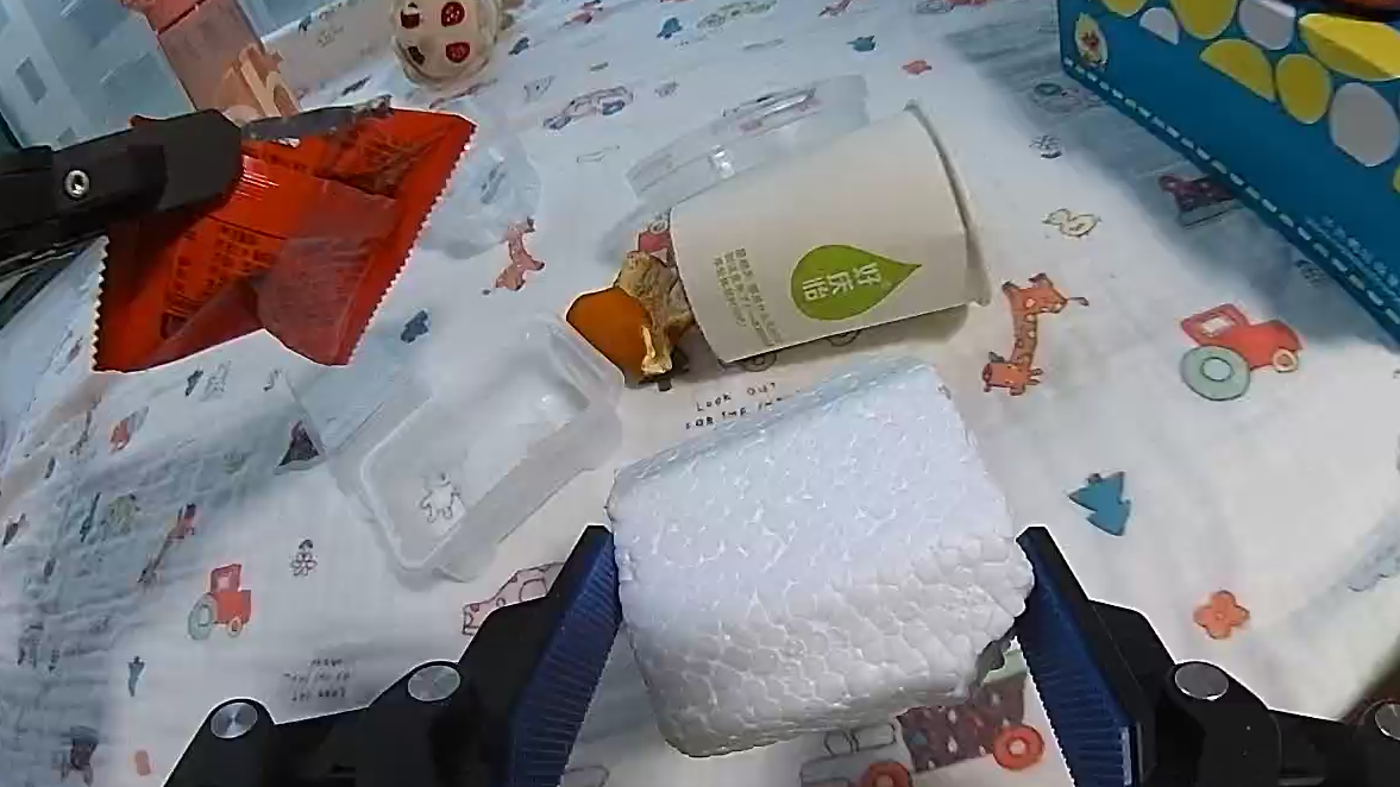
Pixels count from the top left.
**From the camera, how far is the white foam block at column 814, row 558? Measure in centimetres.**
Around 10.5 centimetres.

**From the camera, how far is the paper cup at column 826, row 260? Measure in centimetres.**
Around 19.7 centimetres.

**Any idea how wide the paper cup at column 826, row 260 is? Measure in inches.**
2.1 inches

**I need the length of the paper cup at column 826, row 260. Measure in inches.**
close to 3.1 inches

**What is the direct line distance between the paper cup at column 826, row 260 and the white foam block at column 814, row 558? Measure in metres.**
Roughly 0.107 metres in a straight line.

